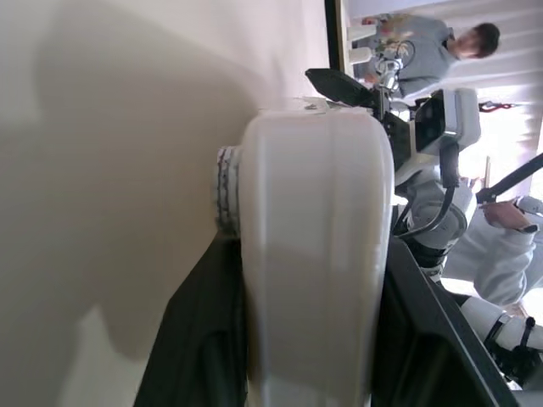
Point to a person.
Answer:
(441, 51)

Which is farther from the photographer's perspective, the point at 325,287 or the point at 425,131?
the point at 425,131

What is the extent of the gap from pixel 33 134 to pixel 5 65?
1.4cm

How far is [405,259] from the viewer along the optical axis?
0.229 feet

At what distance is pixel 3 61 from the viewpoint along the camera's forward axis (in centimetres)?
6.4

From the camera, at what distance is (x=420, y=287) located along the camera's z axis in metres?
0.062

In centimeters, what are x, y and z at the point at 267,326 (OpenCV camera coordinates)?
(-0.1, 2.4, 6.5)

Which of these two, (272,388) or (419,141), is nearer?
(272,388)

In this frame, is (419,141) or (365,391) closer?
(365,391)

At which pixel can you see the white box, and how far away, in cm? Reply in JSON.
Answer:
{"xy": [314, 254], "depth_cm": 6.1}

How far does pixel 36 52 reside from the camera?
0.229 feet

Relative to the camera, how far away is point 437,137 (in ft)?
0.838

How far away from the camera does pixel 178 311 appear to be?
0.196 feet

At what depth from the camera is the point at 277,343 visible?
6.5cm

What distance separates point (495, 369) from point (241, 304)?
0.047m

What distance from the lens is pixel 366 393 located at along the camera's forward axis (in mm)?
67

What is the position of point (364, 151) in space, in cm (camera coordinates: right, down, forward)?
(1.7, -1.0, 6.0)
